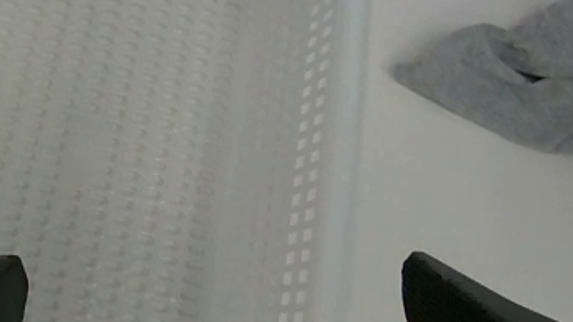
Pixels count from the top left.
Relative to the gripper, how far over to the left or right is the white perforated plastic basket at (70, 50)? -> left: 8.8 centimetres
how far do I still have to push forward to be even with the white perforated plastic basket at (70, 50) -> 24.9 centimetres
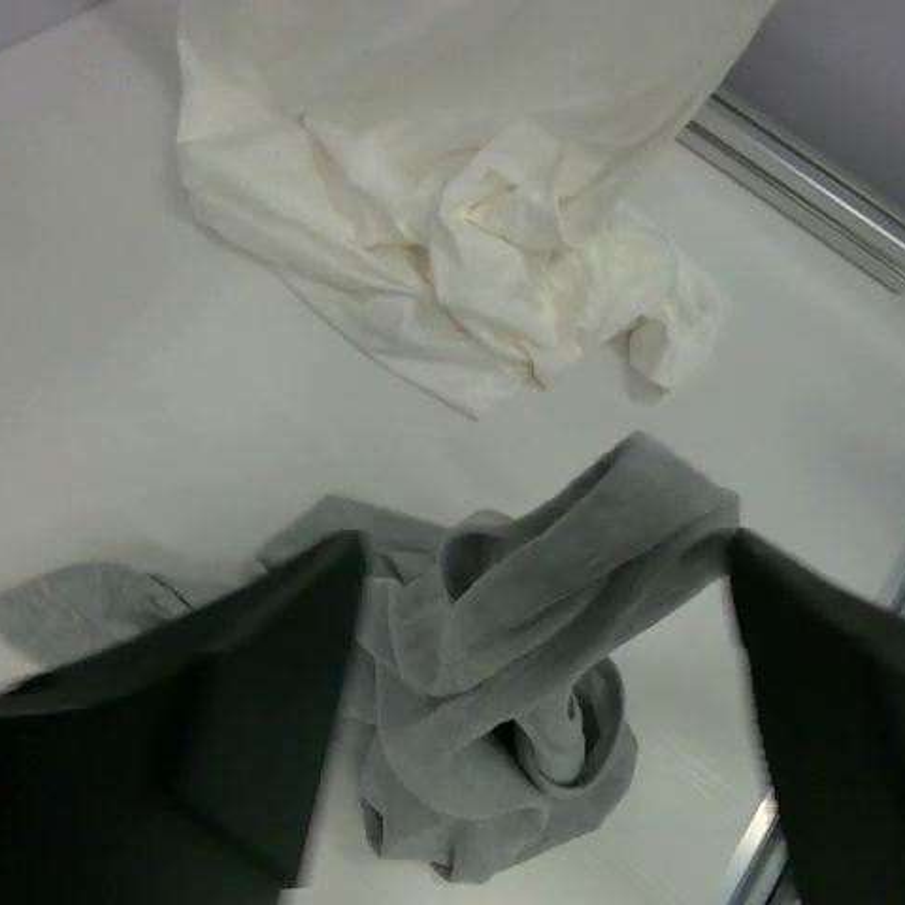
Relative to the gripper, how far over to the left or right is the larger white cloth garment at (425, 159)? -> left: 7.6 centimetres
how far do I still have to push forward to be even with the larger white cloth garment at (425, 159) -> 37.4 centimetres
